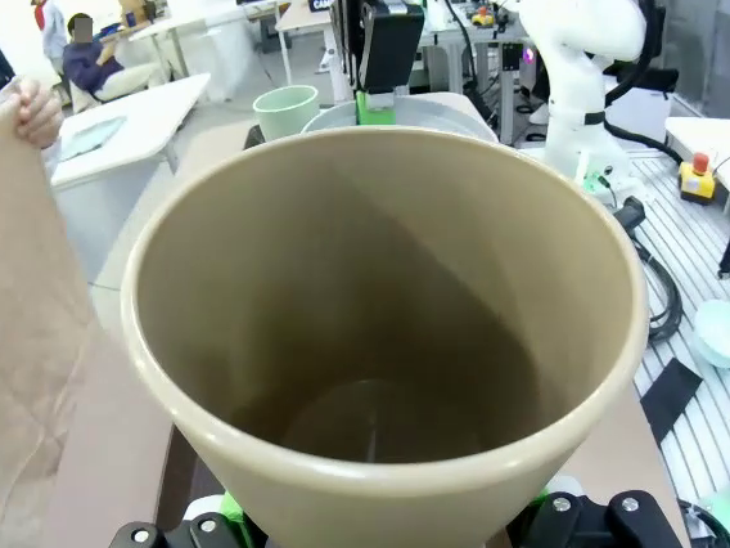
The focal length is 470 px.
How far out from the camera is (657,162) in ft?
3.115

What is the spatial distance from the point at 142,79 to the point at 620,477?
3889mm

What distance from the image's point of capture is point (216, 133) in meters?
0.954

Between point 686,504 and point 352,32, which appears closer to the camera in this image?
point 352,32

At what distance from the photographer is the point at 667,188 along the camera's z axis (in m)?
0.870

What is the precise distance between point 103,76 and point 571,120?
12.068 ft

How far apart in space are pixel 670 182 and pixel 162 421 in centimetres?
107.2

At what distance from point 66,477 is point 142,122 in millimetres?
1064

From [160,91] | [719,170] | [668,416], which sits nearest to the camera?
[668,416]

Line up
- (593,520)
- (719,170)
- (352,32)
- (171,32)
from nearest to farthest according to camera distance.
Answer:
(593,520) < (352,32) < (719,170) < (171,32)

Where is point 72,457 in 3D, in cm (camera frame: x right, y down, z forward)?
(-31.0, 19.3, 40.1)

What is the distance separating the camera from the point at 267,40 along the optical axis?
5.014m

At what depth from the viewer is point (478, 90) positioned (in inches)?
96.11

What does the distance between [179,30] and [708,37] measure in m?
4.319

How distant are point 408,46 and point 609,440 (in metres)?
0.359

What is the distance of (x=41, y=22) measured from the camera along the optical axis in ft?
11.513

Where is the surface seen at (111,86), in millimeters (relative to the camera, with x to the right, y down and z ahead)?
(-2023, -1518, 3161)

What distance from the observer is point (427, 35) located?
2017 millimetres

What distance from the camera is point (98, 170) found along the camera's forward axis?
1012mm

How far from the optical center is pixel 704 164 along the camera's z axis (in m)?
0.784

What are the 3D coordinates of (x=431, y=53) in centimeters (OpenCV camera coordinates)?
(39.1, -128.9, 251.3)

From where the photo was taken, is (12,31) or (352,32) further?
(12,31)

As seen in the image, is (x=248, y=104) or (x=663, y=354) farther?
(x=248, y=104)
